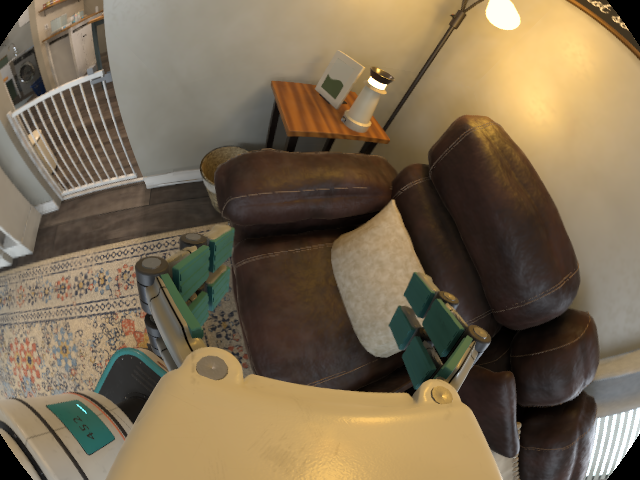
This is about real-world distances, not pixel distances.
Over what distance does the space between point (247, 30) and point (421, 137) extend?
3.186ft

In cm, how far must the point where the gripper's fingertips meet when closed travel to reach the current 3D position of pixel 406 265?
50.3

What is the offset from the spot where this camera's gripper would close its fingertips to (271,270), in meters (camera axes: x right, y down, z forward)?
(-0.142, 0.062, 0.504)

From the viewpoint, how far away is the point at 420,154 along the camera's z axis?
3.493 ft

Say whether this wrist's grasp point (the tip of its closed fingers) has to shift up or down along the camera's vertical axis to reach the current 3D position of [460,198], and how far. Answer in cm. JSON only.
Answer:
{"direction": "up", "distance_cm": 13.8}

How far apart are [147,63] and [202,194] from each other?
797 mm

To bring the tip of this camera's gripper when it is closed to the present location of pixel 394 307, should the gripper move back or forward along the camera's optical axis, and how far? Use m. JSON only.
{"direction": "forward", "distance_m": 0.420}

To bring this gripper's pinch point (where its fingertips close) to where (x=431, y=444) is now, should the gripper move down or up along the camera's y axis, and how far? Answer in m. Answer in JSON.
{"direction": "down", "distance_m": 0.017}

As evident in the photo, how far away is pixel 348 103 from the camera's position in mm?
853

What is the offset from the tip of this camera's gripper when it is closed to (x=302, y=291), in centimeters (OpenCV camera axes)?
(-5.0, 12.0, 49.3)

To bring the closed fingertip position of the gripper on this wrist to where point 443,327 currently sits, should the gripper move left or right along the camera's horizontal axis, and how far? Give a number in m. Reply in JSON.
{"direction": "right", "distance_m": 0.064}

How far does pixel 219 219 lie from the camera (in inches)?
44.92

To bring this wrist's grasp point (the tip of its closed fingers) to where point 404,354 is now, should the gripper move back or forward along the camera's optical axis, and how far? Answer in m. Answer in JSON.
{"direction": "back", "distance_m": 0.024}

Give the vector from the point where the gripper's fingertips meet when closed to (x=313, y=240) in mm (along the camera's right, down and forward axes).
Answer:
(-21, -27, 588)

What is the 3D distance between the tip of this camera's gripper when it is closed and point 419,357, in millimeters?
79

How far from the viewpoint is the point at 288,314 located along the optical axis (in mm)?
598

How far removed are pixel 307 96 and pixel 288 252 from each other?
0.625 metres

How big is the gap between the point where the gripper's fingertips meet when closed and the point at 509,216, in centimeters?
50.4

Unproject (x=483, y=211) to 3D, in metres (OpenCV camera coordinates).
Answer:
(0.397, -0.069, 0.445)

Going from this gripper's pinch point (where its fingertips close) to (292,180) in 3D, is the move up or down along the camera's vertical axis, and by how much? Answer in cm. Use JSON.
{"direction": "up", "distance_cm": 19.0}
